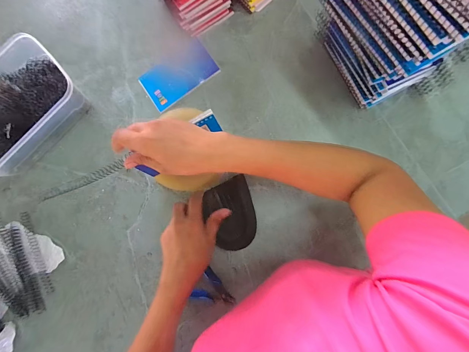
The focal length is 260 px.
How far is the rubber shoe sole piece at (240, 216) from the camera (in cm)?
43.3
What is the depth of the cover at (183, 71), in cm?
47.3
